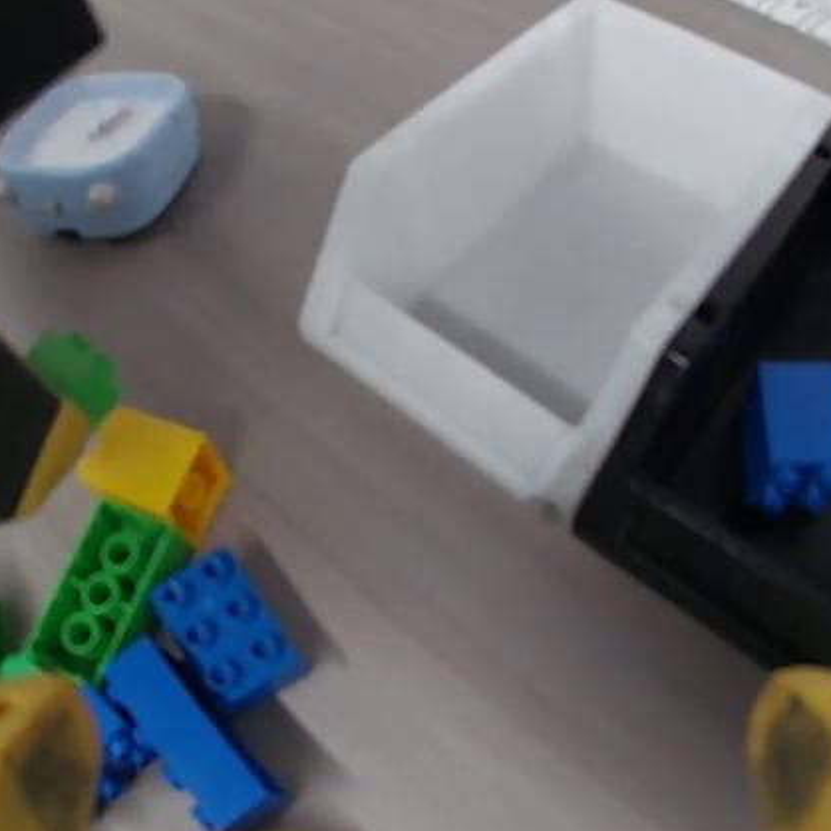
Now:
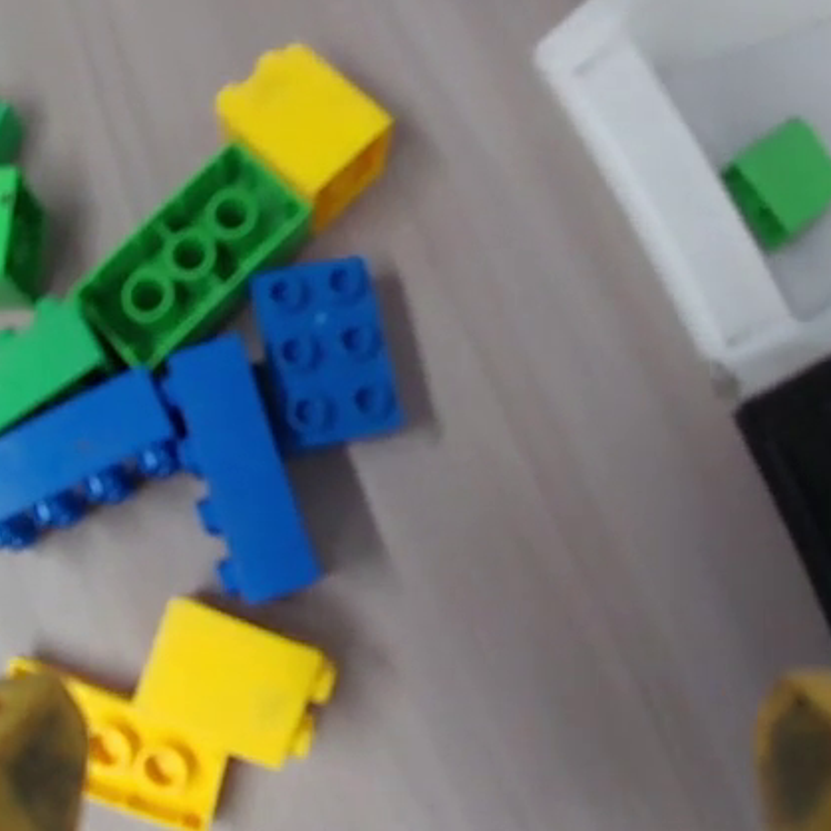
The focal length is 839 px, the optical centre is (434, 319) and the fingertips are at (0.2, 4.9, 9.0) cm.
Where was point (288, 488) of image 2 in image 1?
[223, 736]
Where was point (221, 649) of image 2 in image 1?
out of view
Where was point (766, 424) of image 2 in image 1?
[606, 527]
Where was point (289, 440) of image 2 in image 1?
[215, 701]
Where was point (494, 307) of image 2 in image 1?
[350, 540]
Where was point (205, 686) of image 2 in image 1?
out of view
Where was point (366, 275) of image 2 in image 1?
[231, 557]
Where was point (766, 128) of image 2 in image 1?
[537, 289]
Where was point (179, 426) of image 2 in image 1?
[128, 718]
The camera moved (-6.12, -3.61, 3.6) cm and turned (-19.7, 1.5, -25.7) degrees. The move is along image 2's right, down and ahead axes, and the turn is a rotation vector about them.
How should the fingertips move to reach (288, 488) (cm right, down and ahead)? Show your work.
In image 1: (223, 736)
Lens distortion: too large to triangulate
Estimated depth: about 22.5 cm
Right of the camera = (x - centre x) * depth / focal length = (288 - 434) * 22.5 / 839 = -3.9 cm
Down from the camera = (y - centre y) * depth / focal length = (488 - 319) * 22.5 / 839 = 4.5 cm
Offset = (right, down, depth) - fingertips = (-3.9, 4.5, 22.5) - (0.2, 4.9, 9.0) = (-4.1, -0.4, 13.5) cm
Between the fingers? no
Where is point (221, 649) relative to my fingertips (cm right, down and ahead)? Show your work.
In image 1: out of view, so can't triangulate
Estimated depth: about 18.1 cm
Right of the camera: about -5.0 cm
Down from the camera: about 7.8 cm
Offset = (right, down, depth) - fingertips = (-5.0, 7.8, 18.1) - (0.2, 4.9, 9.0) = (-5.2, 2.9, 9.1) cm
Between the fingers? no
